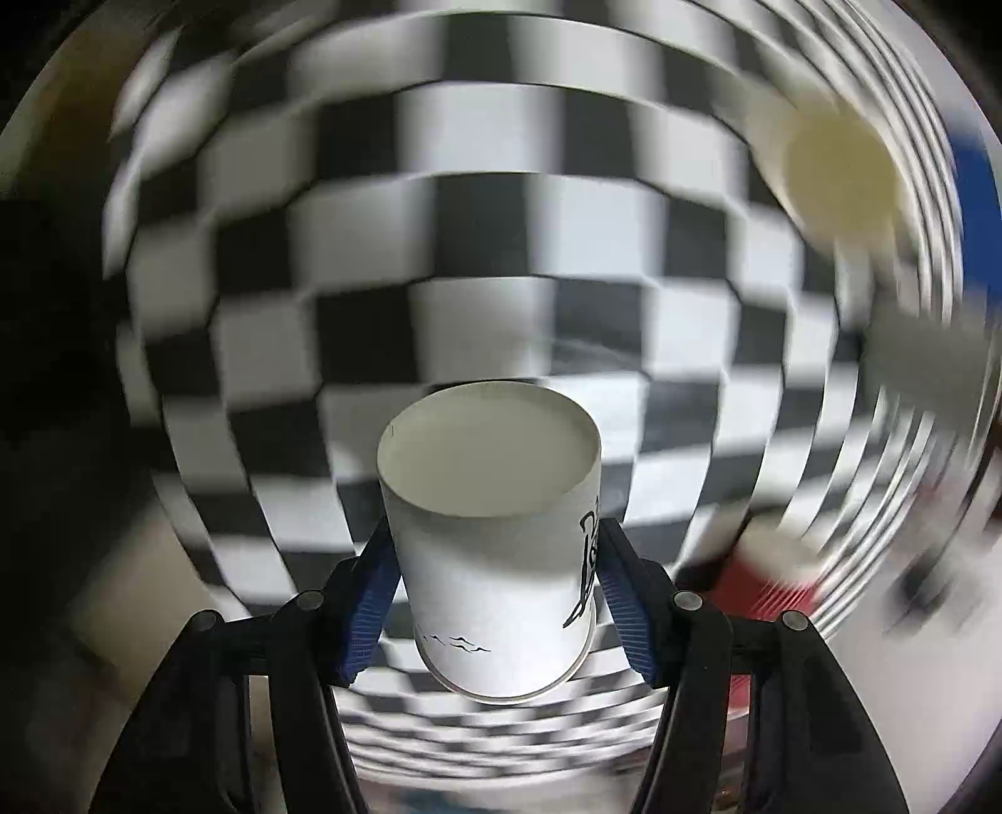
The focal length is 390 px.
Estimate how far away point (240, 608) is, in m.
0.181
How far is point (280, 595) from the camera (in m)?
0.178
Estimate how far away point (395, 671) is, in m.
0.217
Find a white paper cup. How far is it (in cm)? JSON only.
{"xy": [488, 470], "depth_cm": 8.2}
